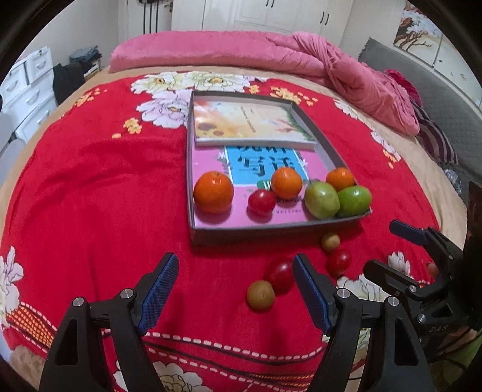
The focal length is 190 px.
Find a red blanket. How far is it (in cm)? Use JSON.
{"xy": [98, 208], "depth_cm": 17.5}
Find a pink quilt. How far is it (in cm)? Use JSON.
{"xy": [305, 55], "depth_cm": 57.4}
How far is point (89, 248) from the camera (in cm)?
14.5
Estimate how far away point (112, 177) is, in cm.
21.0
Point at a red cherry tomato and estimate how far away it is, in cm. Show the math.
Pixel: (261, 202)
Edge pixels: (248, 198), (274, 206)
Size in the image = √((274 − 248)² + (206 − 198)²) = 27 px
Real size ≈ 2.9 cm
Depth = focal length × real size / size in the image = 190 × 2.9 / 27 = 20.4 cm
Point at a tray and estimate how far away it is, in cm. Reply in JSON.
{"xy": [250, 168], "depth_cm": 24.3}
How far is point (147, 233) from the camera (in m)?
0.17
